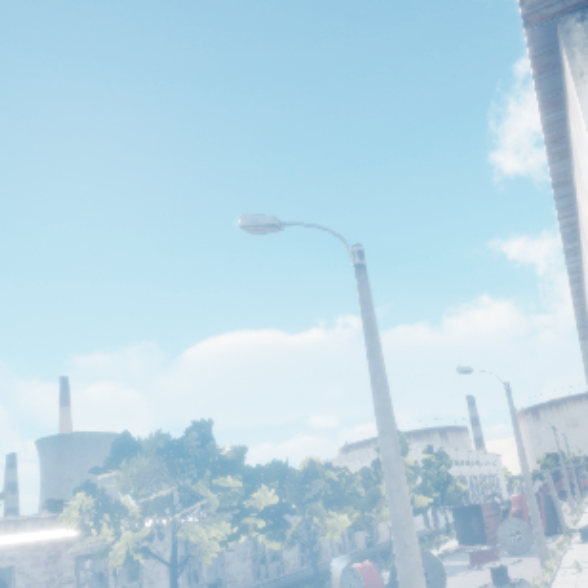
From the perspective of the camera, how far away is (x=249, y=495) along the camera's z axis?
22803mm

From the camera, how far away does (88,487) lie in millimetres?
22519

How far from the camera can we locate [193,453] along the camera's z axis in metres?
22.3

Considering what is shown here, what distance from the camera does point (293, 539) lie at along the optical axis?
3294 cm

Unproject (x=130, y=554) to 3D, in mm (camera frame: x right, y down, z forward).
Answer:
(-5911, 9925, 23791)

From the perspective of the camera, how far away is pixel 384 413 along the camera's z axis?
10819 mm

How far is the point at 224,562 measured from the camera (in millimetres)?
33228

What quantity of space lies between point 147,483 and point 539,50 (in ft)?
63.7

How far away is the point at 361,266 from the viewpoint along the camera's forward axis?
39.1 ft

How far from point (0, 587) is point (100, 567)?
18.8ft

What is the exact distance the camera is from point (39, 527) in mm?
51371

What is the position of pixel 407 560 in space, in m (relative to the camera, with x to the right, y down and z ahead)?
(1.95, 4.57, 9.87)

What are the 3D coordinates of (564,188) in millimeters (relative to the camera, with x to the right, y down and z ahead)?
(5845, -2270, 12542)

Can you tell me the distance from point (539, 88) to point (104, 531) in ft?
73.5

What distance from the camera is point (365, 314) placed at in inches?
455
